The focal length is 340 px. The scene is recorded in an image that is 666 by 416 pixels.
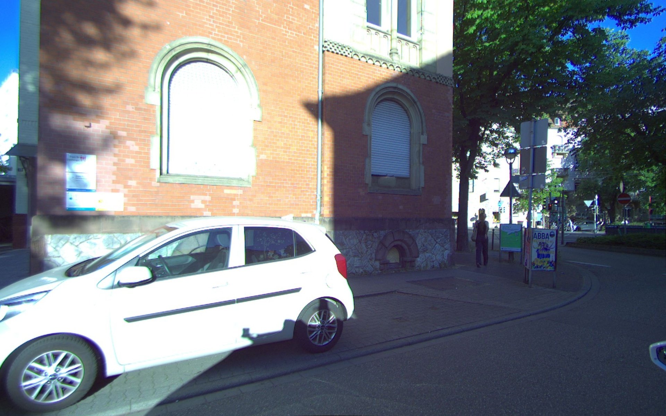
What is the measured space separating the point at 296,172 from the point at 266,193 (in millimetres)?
869

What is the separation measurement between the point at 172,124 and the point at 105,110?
3.65 ft

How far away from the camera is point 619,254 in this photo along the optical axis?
1387 centimetres

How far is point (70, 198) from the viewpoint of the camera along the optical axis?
225 inches

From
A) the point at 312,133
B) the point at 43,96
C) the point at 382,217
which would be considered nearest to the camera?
the point at 43,96

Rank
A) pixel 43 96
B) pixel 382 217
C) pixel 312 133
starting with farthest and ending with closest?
pixel 382 217 > pixel 312 133 > pixel 43 96

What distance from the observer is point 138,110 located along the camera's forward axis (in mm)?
6235

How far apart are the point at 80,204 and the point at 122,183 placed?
0.71 meters

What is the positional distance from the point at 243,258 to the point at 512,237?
10.3 m

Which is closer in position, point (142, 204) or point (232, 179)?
point (142, 204)

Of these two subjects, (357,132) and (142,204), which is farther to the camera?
(357,132)

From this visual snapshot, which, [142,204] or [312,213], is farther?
[312,213]

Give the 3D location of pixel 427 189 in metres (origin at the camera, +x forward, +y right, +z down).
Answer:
(9.67, 2.60, -0.58)

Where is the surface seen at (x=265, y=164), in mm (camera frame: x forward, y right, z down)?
(7446, -1524, -964)

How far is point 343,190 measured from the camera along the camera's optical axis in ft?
27.0

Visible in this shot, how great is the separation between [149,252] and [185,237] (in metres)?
0.37

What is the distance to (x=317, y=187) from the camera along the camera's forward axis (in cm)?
804

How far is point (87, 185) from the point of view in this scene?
5849 millimetres

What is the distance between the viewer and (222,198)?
7.01m

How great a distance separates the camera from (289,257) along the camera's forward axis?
12.3 ft

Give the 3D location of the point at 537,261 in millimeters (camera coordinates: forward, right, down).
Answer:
(7571, 4474, 1089)

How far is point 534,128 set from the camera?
796cm

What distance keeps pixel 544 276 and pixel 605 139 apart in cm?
1256
